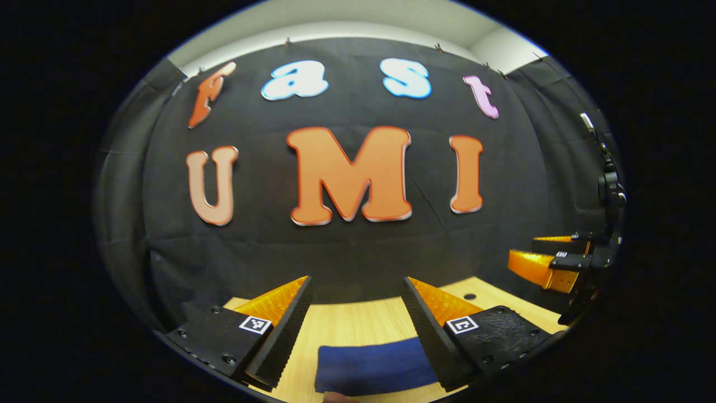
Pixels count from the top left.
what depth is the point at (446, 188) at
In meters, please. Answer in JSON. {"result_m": 0.590}
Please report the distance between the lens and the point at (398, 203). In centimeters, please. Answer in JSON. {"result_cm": 56.0}
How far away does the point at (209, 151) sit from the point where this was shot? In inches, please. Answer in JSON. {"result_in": 18.3}
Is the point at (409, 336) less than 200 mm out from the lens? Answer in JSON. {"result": false}
